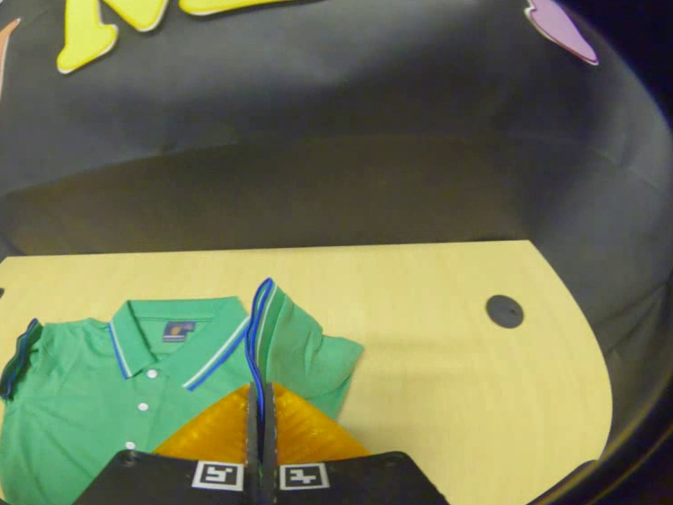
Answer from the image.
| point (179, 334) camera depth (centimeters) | 25.8 |
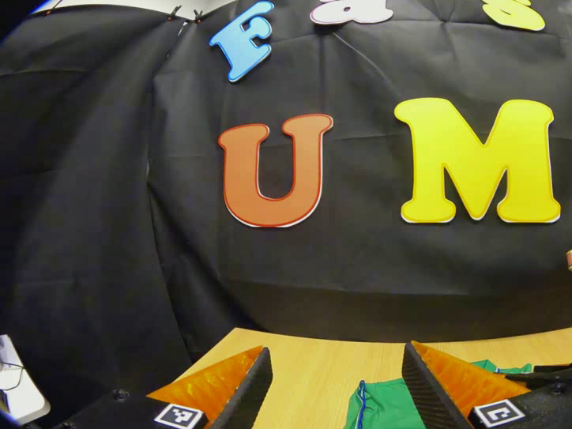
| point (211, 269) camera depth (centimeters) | 60.2 |
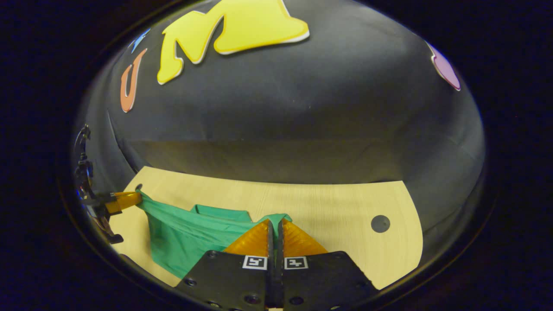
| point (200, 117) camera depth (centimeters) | 22.8 |
